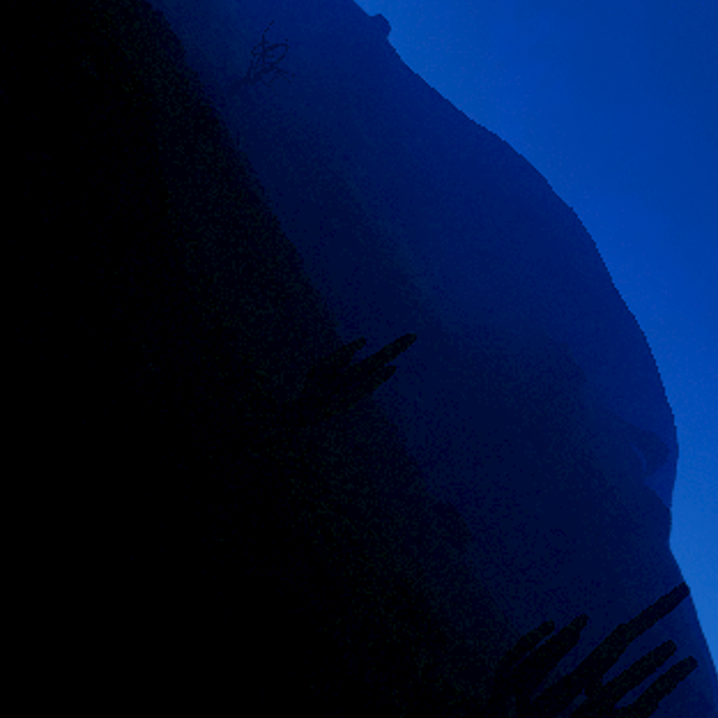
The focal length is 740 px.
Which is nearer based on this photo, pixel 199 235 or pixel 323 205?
pixel 199 235

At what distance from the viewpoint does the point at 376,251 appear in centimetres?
5795

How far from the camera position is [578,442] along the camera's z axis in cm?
5942

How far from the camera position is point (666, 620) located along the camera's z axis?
178 feet

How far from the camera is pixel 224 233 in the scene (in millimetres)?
23609

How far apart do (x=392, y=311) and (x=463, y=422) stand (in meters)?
9.64

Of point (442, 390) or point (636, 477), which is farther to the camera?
point (636, 477)

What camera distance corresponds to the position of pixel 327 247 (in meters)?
52.3

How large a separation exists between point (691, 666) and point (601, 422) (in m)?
57.0

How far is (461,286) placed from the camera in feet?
241

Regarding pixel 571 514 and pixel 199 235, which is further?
pixel 571 514

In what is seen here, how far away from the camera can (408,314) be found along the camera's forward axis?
56086 millimetres

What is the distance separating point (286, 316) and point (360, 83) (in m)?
59.3

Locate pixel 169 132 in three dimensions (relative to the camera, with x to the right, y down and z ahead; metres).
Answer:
(-5.29, -6.32, 20.75)

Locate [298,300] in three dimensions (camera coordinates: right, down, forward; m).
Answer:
(-2.26, -2.18, 27.51)

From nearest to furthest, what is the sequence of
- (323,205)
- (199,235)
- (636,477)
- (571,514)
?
(199,235) → (571,514) → (323,205) → (636,477)

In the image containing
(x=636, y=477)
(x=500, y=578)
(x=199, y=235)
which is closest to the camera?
(x=199, y=235)

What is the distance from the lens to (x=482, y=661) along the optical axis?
2445cm

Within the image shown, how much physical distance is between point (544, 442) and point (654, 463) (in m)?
23.1

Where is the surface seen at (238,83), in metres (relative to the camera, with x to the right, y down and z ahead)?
(-9.04, -20.63, 55.89)

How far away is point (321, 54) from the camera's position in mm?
80402

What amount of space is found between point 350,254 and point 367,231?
236 inches

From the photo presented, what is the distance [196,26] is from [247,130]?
36.8 ft
